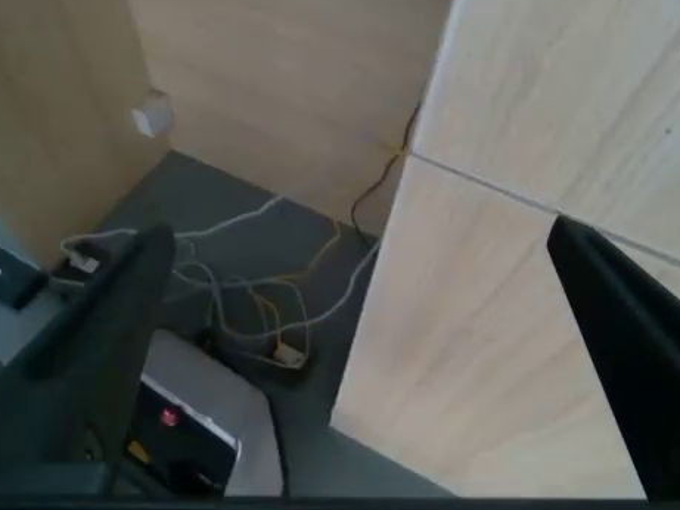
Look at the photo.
(1) Between the drawer cabinet located at (487, 314) and point (660, 301), which is nearer the lens?
Solution: point (660, 301)
(2) how far point (444, 414) from the drawer cabinet located at (487, 314)
Measure in inches.
Solution: 10.5
(3) Less than 10 in from the camera: is that where point (444, 414) is?
Solution: no
(4) Is the camera more than 6 in away from point (49, 386)?
Solution: no
(5) What's the camera depth reading for point (478, 330)? Measure in inches.
Solution: 18.0
